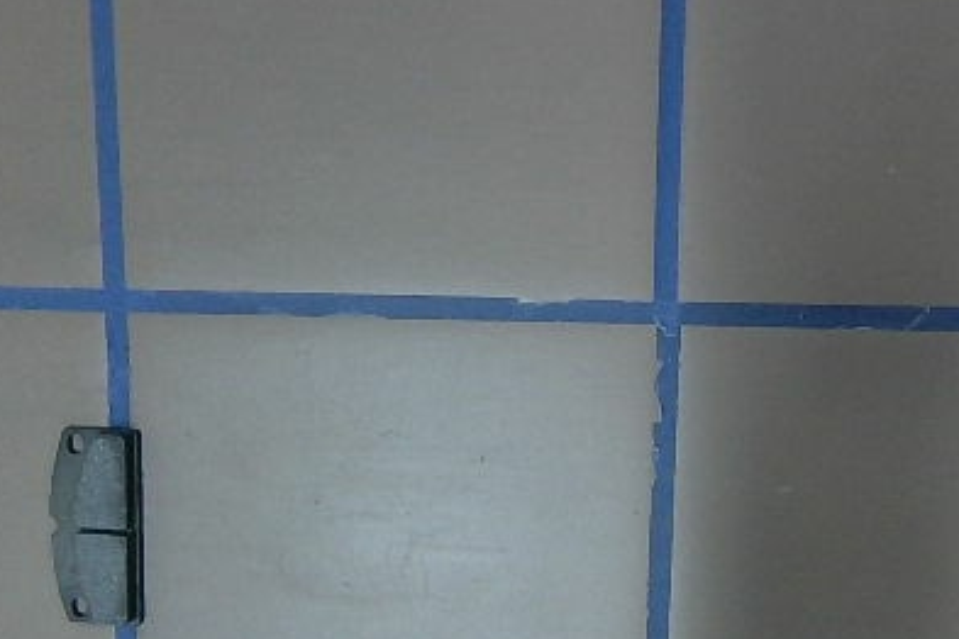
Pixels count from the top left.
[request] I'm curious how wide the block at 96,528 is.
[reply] 4.0 cm.
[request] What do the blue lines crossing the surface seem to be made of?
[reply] Adhesive tape
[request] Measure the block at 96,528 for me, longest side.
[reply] 8.8 cm.
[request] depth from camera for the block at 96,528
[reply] 49.7 cm.
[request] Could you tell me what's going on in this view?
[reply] A flat, greyish surface is divided into sections by strips of blue tape. At the lower left, a dark grey part with a small hole near each end rests across one of the strips. The rest of the surface is mostly bare, with a few small marks and a shadow on the right.
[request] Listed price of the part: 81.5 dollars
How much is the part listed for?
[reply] The part is listed at 81.5 dollars.
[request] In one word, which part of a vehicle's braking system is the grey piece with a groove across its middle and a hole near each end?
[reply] Pad
